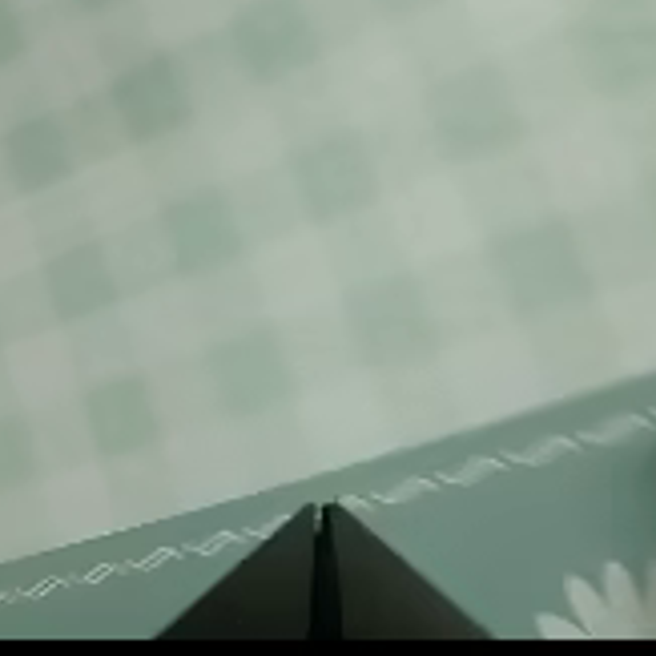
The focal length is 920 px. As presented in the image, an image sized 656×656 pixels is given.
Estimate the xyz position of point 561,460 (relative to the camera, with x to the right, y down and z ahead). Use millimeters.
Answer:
(113, 65, 449)

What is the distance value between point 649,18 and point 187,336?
28.3 centimetres

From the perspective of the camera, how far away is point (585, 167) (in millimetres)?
457

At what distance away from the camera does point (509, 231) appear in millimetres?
464

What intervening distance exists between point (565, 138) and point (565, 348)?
104 millimetres

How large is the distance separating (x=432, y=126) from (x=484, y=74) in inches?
1.42

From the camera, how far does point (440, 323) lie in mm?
469

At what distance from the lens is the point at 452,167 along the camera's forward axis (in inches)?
18.60

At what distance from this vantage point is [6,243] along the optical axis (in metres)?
0.530

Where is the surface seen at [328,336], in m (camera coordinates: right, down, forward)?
(0.000, 0.004, 0.482)

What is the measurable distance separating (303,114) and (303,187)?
0.126ft

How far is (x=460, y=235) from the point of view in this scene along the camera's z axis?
0.470m

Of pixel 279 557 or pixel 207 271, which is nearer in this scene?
pixel 279 557

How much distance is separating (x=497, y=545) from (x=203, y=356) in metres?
0.182

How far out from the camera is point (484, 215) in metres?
0.467

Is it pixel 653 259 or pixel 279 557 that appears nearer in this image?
pixel 279 557

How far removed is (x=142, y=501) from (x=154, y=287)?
0.117 meters

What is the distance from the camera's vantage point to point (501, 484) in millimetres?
454

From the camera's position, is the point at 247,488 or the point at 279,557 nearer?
the point at 279,557

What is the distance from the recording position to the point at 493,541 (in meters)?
0.453

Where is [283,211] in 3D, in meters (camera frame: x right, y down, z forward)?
(-0.024, -0.062, 0.492)
